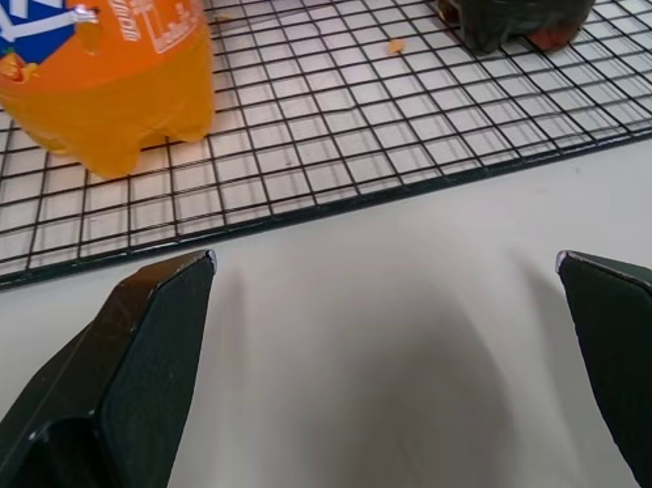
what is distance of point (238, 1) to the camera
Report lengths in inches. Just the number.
9.5

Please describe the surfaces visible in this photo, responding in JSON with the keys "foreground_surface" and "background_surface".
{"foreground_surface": "smooth white surface", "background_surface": "black wire grid rack"}

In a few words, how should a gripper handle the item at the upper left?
Grasp its sides gently, keeping it upright.

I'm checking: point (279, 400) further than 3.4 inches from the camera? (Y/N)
Y.

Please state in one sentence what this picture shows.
The picture shows two dark gripper fingers over a white surface, with a bottle of orange drink and a dark container standing on a black wire rack behind them.

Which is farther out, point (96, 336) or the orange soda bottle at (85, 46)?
orange soda bottle at (85, 46)

